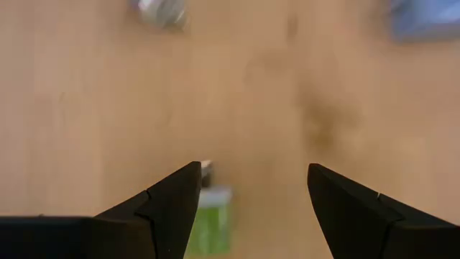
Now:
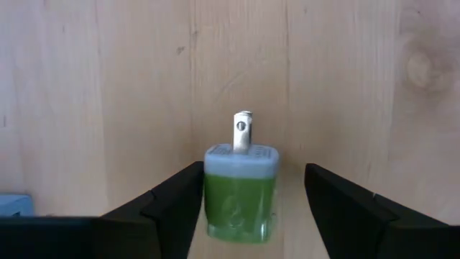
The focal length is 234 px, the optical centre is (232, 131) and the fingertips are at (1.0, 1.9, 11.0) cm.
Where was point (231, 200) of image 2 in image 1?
[200, 223]
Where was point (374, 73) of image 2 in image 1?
[288, 131]
